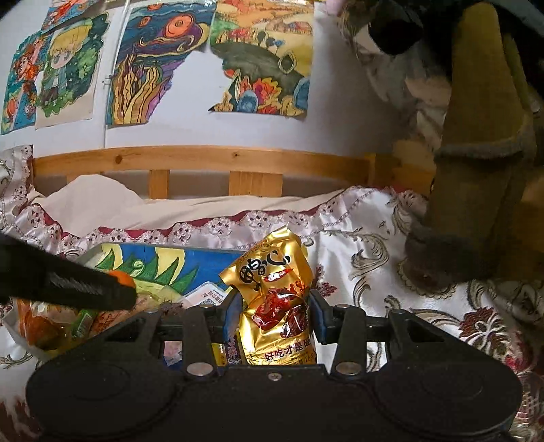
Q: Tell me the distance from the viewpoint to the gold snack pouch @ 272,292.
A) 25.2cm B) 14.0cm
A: B)
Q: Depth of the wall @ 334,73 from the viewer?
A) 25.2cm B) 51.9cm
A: B)
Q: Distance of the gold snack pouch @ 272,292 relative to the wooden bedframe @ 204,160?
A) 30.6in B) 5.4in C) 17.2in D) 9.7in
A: C)
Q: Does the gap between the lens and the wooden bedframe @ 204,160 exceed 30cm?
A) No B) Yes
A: B)
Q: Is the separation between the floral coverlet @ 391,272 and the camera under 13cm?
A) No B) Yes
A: A)
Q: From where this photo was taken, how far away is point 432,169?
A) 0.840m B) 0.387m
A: B)
